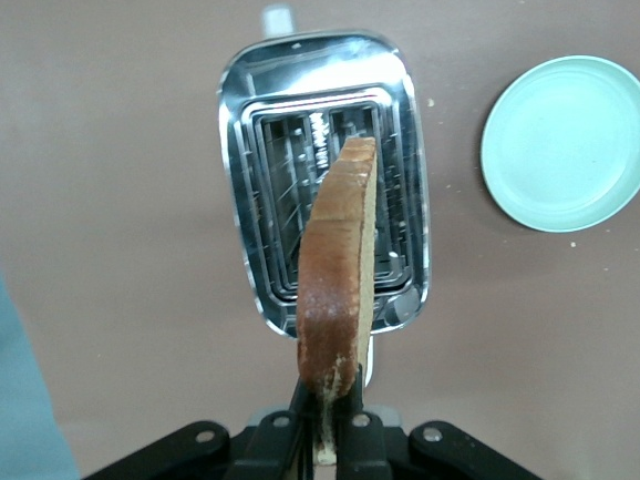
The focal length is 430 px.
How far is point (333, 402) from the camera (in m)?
0.133
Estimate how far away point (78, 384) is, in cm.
59.1
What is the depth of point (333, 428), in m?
0.134
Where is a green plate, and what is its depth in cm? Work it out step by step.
Pixel: (569, 136)
Edge pixels: (569, 57), (569, 231)
Apparent size = 231 − 57 = 174 px
Actual size ≈ 19.8 cm
Depth = focal length × actual size / apparent size = 430 × 19.8 / 174 = 48.9 cm
